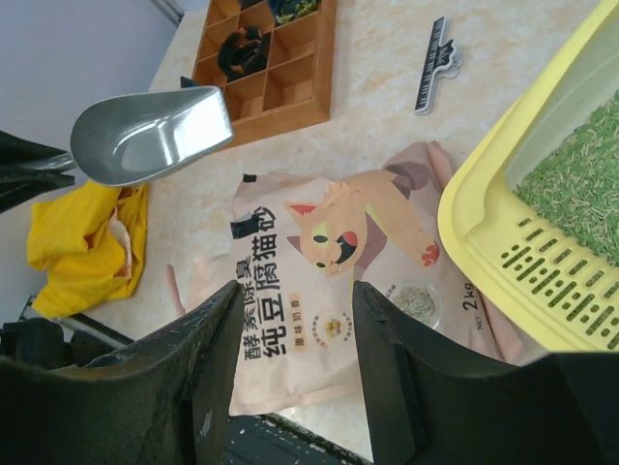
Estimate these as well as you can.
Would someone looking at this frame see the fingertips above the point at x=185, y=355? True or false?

True.

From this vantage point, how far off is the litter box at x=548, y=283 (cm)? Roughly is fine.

Roughly 27 cm.

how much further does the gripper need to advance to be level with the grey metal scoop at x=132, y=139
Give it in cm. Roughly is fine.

Roughly 22 cm.

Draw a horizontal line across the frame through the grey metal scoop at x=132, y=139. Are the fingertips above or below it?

The fingertips appear below the grey metal scoop at x=132, y=139 in the frame.

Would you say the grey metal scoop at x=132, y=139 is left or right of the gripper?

Easy: left.

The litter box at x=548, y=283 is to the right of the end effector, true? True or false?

true

